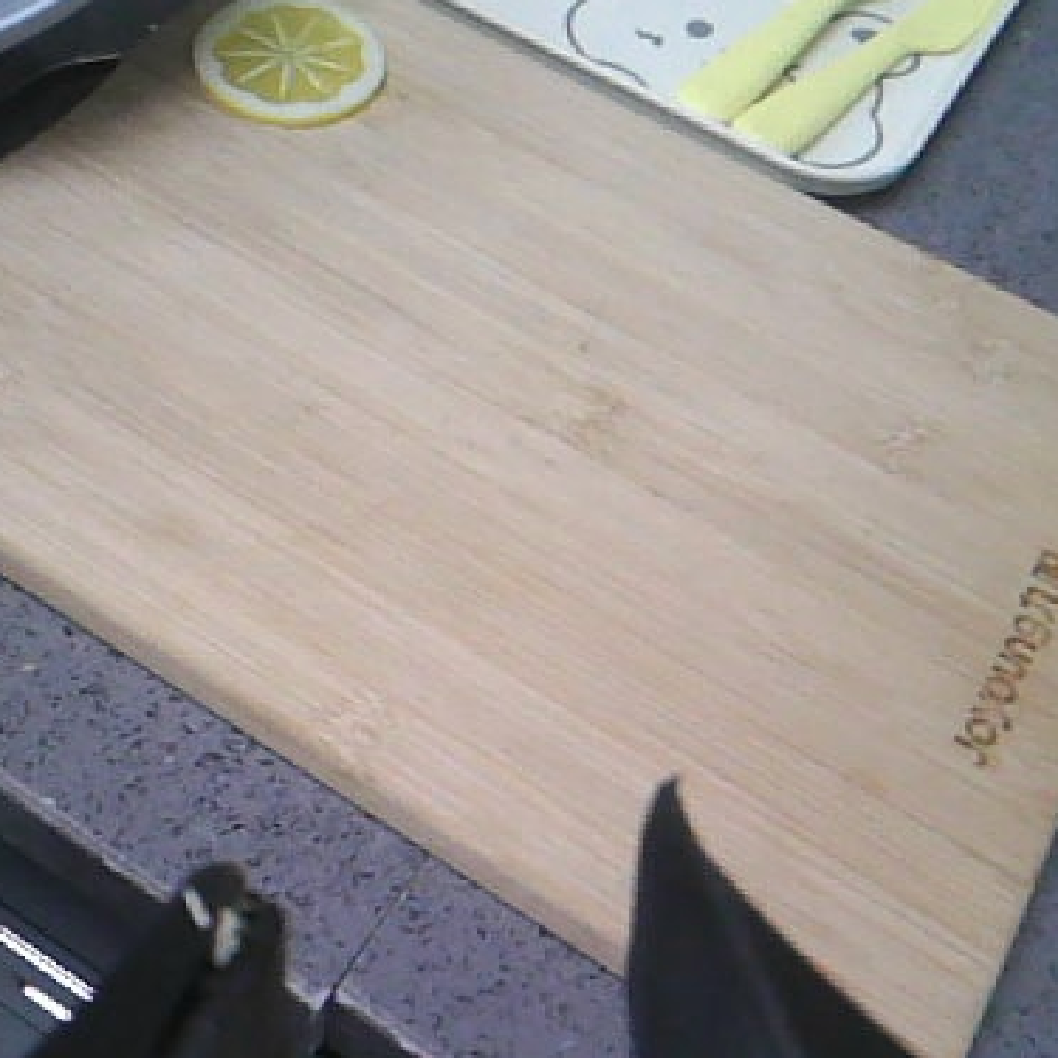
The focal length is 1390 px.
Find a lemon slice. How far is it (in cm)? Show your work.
Location: (277, 57)
Edge pixels: (196, 59), (382, 59)
Size in the image = 382 - 196 = 186 px
Physical size ≈ 5.7 cm
Distance from the camera = focal length · physical size / size in the image = 1390 · 5.7 / 186 = 42.6 cm
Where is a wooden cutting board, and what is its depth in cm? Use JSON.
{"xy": [529, 461], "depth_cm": 35.7}
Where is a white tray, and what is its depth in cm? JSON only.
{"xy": [630, 4], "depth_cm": 49.0}
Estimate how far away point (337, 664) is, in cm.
31.9
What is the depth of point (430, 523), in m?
0.343
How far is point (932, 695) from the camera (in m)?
0.331
